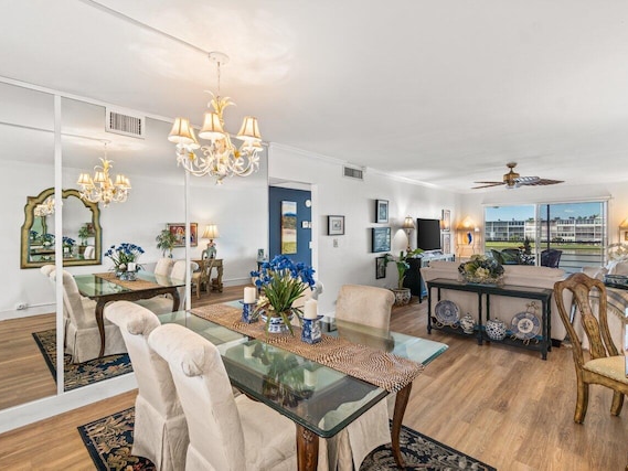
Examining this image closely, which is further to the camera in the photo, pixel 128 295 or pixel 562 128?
pixel 562 128

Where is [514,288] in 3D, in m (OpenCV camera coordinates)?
(2.29, 0.61, 3.83)

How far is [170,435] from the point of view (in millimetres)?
1727

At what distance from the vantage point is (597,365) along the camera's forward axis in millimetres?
2197

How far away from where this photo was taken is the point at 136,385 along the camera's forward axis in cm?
292

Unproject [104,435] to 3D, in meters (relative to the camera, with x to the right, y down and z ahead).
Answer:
(-1.43, 1.36, 2.24)

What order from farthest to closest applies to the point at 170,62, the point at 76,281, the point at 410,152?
the point at 410,152 → the point at 76,281 → the point at 170,62

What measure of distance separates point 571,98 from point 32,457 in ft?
15.5

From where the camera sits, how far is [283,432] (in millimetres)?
1545

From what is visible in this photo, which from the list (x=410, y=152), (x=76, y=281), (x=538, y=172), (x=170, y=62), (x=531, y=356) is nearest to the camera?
(x=170, y=62)

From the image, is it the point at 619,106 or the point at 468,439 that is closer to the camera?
the point at 468,439

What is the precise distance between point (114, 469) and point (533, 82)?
3.81m

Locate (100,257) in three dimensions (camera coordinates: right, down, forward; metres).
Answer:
(-1.87, 0.19, 2.87)

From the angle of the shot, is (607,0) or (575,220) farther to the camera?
(575,220)

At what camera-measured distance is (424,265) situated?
21.3ft

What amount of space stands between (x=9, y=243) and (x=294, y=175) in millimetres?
3036

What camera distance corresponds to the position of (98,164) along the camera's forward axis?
2819 mm

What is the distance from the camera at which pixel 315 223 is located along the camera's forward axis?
493cm

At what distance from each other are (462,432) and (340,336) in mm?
1128

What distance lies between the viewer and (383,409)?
1965mm

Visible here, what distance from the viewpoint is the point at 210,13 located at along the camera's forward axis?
1658 millimetres

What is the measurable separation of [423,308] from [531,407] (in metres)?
3.18

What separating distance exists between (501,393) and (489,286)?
1.41 meters
